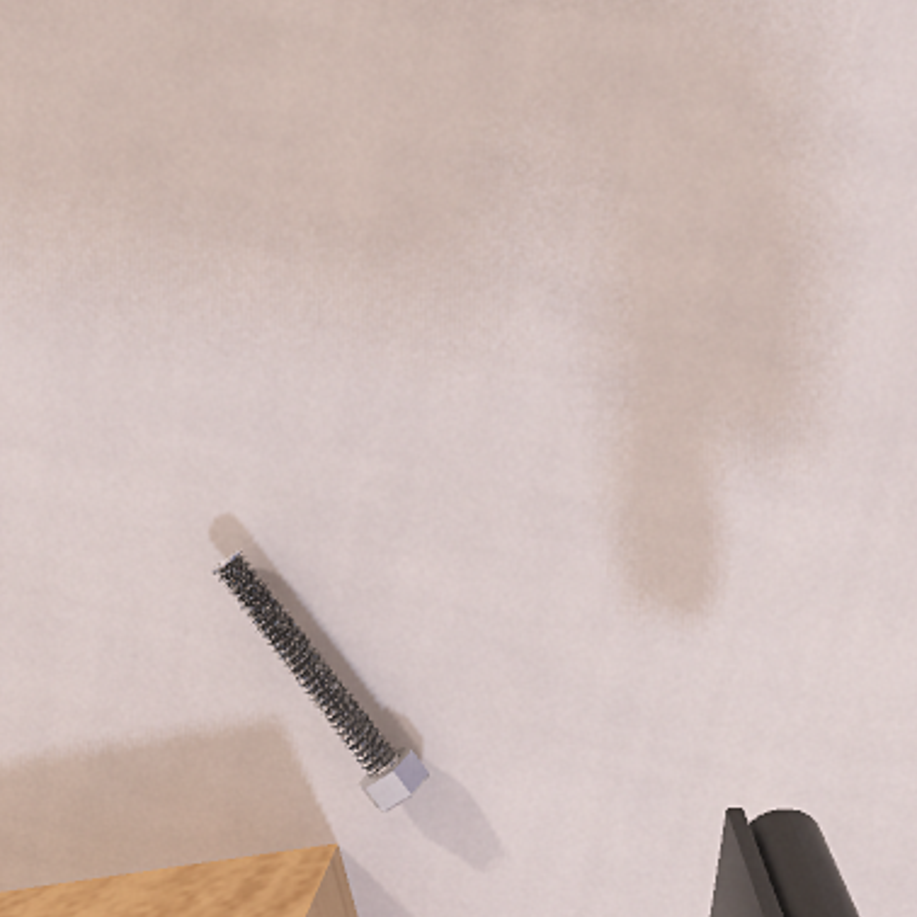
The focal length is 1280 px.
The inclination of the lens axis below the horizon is 77 deg.
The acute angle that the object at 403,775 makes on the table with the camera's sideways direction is 54 deg.
